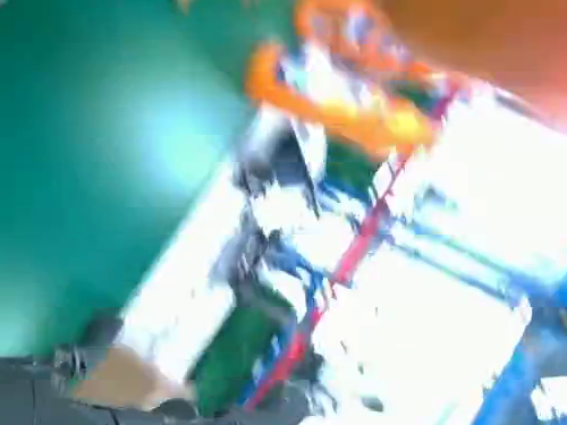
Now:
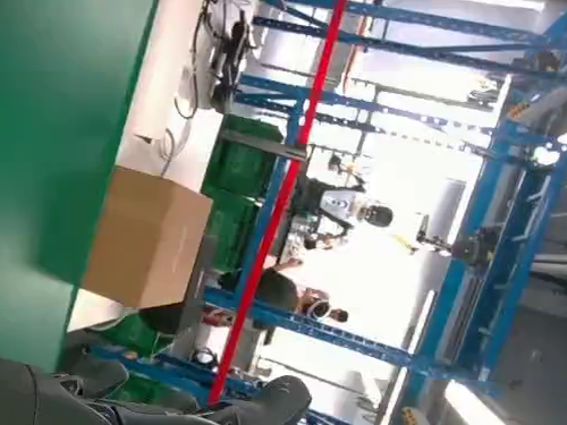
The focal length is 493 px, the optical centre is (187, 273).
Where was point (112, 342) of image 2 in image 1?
out of view
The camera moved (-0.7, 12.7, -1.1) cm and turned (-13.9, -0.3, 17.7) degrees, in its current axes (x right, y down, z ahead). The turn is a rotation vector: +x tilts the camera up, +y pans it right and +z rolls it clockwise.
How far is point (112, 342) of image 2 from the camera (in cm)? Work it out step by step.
In image 1: out of view, so can't triangulate
Depth ≈ 249.2 cm
